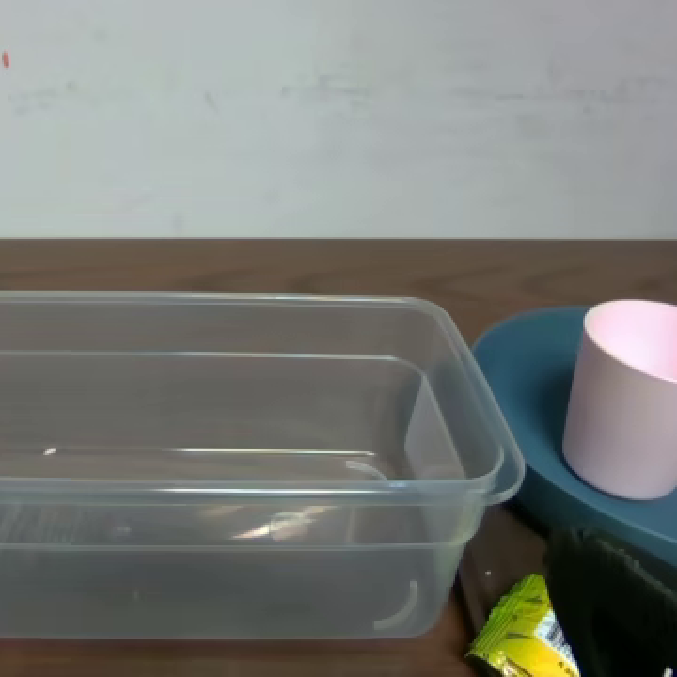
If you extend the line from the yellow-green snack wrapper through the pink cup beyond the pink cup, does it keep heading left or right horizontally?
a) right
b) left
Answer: a
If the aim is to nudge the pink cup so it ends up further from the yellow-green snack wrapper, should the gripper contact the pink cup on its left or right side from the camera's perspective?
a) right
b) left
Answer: b
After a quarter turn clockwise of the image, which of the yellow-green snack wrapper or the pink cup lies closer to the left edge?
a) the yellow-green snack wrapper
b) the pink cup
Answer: a
